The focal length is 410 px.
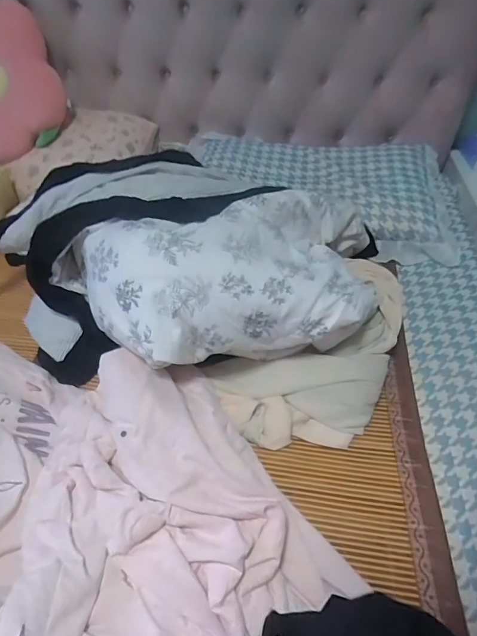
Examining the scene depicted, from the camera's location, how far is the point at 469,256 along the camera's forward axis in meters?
1.031

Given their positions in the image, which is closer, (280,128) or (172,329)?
(172,329)

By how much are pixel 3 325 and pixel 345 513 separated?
793mm

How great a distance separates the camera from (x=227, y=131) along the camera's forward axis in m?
1.415

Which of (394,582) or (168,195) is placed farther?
(168,195)

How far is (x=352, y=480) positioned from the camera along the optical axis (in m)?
0.683

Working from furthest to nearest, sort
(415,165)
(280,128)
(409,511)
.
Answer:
(280,128) → (415,165) → (409,511)

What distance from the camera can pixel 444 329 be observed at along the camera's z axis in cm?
88.9

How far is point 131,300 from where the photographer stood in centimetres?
67.4

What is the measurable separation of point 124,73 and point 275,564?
142.4 cm

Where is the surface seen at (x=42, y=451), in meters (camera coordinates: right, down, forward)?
(-0.334, 0.228, 0.683)

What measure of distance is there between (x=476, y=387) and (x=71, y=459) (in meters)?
0.737

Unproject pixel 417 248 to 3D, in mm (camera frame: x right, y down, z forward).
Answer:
(449, -173, 1039)

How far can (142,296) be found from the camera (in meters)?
0.668

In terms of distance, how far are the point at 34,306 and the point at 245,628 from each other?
702 millimetres

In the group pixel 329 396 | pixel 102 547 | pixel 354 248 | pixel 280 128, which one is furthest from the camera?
pixel 280 128

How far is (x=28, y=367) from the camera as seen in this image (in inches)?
30.37

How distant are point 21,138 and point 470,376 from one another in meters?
1.349

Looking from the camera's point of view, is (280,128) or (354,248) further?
(280,128)

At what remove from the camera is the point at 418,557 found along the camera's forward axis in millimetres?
600

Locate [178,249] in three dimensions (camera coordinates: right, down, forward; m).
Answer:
(-0.100, -0.113, 0.669)

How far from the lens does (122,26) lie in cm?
118.3

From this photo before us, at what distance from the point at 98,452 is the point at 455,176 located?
148.2 centimetres
